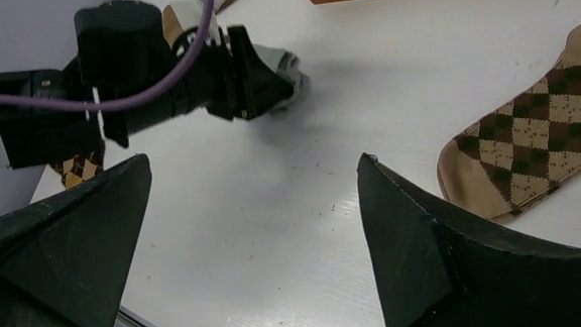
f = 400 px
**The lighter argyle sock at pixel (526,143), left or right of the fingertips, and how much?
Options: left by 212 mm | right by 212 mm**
right by 212 mm

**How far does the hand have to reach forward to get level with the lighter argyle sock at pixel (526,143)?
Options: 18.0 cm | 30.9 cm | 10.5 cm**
10.5 cm

